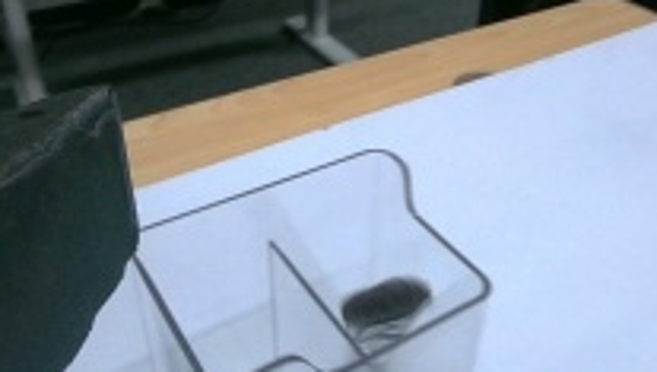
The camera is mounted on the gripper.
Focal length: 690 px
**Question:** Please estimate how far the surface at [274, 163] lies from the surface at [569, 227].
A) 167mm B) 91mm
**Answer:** A

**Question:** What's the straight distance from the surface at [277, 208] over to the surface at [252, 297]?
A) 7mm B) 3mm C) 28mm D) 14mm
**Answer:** C

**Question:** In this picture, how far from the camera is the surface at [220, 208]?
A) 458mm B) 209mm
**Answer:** B

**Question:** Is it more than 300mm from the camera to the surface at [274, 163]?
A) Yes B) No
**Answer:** A

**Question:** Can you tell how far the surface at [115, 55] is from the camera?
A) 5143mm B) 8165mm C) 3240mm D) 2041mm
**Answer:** D

